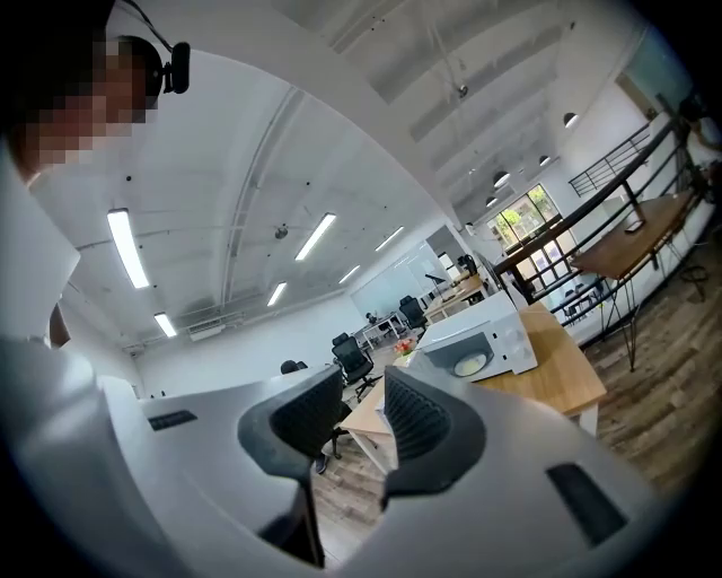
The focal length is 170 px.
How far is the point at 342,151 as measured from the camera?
2.378m

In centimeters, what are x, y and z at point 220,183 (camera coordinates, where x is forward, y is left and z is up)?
(157.6, 177.1, 128.7)

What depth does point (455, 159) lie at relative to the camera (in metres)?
3.580

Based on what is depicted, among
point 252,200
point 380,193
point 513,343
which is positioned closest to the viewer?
point 513,343

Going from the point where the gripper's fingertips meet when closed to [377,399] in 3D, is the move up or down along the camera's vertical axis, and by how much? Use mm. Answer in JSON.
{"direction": "down", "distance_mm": 650}

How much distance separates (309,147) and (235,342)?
16.962 ft

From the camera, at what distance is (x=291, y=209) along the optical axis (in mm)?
2965

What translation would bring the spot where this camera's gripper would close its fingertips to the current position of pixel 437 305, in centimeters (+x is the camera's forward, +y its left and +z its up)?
(247.2, -121.3, -25.9)

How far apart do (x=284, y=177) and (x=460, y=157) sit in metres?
4.462

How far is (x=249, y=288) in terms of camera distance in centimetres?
443.9

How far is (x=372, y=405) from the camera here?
88.7cm

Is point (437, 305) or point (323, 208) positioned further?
point (323, 208)

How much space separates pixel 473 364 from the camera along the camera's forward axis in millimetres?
647

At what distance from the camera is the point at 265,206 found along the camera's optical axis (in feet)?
8.338

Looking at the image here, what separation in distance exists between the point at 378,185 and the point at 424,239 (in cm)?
269.9

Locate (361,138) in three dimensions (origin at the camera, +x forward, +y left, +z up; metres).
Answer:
(2.271, 0.002, 2.416)

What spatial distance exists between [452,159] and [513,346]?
16.584 feet

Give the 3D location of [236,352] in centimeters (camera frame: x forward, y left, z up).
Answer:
(406.7, 360.6, -192.7)

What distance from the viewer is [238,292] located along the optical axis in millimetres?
4304

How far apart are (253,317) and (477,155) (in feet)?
26.766

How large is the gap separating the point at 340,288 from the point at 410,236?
326.7 centimetres

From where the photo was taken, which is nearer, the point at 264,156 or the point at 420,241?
the point at 264,156

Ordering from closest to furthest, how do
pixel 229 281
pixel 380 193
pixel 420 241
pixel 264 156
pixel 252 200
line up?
pixel 264 156 → pixel 252 200 → pixel 229 281 → pixel 380 193 → pixel 420 241

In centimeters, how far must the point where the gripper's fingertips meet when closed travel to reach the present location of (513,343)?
65.7

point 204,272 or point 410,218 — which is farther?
point 410,218

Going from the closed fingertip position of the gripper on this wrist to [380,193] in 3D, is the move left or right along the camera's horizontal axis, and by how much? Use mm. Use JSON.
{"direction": "right", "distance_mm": 488}

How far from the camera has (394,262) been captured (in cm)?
603.3
